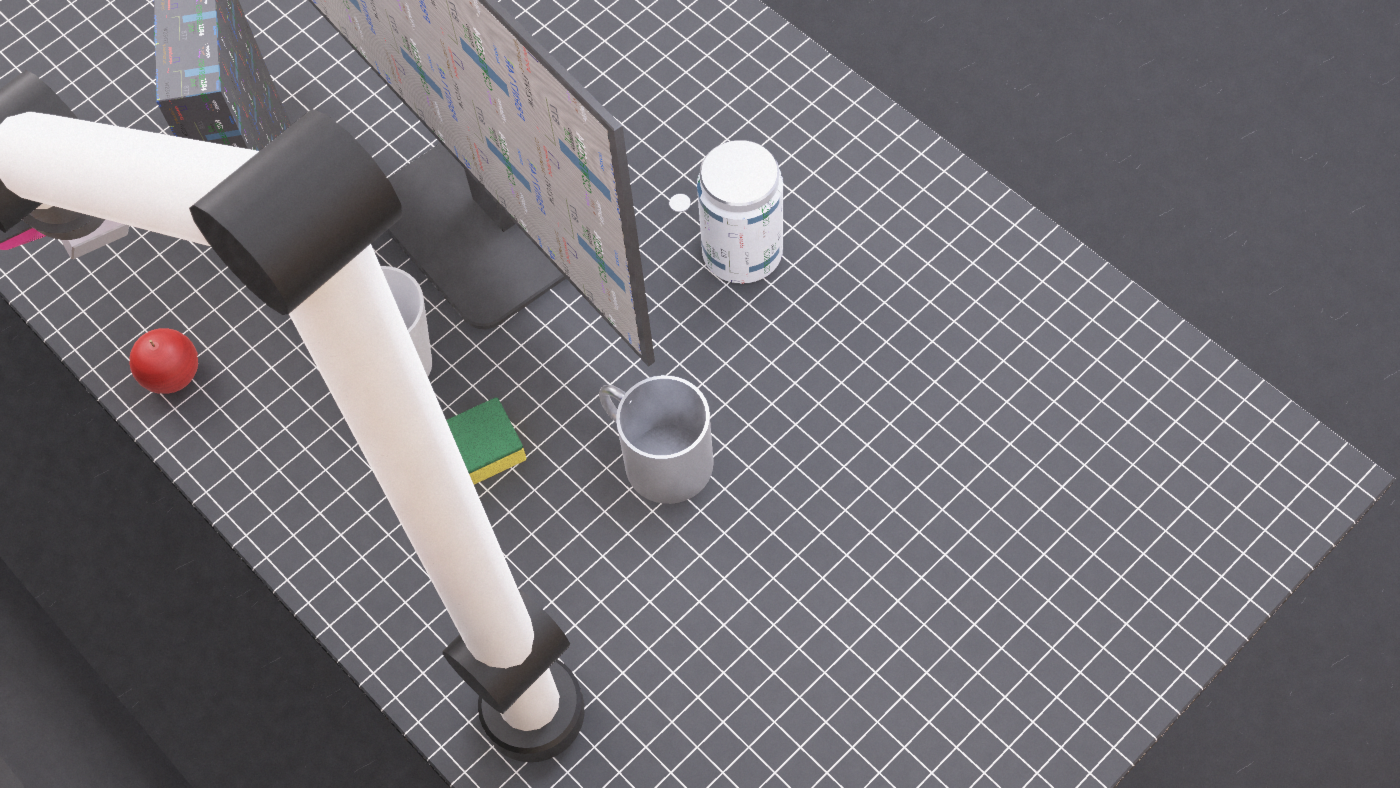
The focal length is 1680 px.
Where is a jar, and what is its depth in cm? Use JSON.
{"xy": [741, 211], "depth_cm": 158.8}
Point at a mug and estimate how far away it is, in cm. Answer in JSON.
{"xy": [663, 431], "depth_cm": 162.3}
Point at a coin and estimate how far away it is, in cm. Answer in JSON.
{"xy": [680, 203], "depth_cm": 174.9}
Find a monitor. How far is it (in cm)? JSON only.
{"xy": [508, 161], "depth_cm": 151.6}
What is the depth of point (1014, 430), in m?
1.612
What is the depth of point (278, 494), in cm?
161.4
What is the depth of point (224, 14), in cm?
153.0
